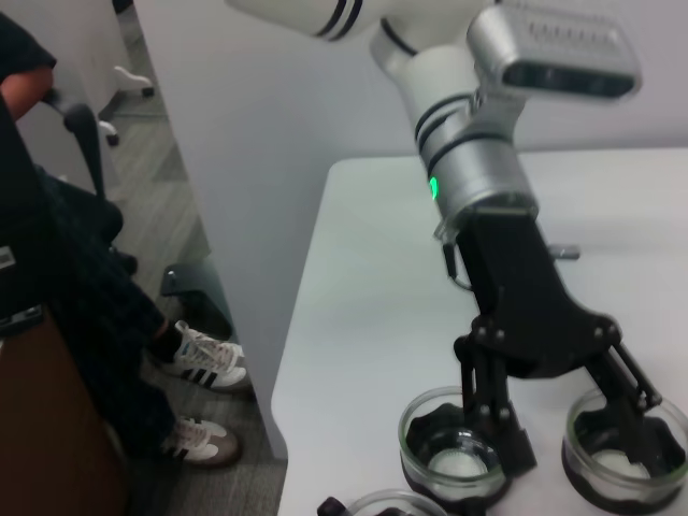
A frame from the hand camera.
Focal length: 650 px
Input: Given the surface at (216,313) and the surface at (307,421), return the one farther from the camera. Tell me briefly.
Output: The surface at (216,313).
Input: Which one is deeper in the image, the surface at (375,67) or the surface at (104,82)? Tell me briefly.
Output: The surface at (104,82), by depth.
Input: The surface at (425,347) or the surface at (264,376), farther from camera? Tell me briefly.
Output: The surface at (264,376) is more distant.
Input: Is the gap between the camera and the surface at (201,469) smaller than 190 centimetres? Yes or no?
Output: Yes
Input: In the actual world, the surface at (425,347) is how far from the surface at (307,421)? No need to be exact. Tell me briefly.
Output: About 11 centimetres apart.
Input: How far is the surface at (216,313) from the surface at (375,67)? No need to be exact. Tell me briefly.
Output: Roughly 109 centimetres.
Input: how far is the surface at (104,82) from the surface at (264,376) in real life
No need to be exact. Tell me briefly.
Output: 206 centimetres
